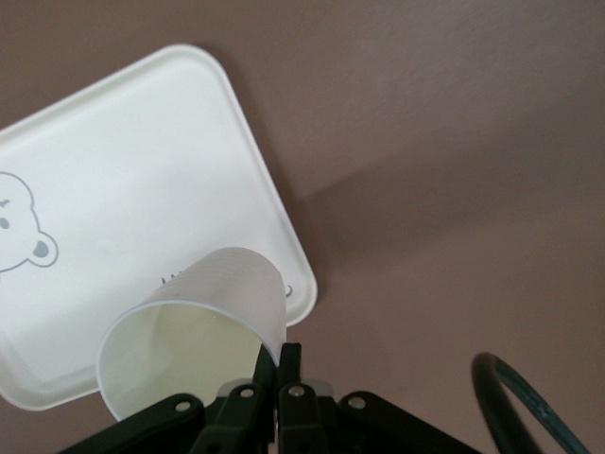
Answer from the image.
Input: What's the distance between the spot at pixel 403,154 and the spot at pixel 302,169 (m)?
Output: 0.073 meters
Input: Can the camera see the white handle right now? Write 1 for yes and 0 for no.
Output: 0
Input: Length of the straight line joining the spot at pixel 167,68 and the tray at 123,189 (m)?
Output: 0.094 meters
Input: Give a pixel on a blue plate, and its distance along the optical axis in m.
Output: no blue plate visible
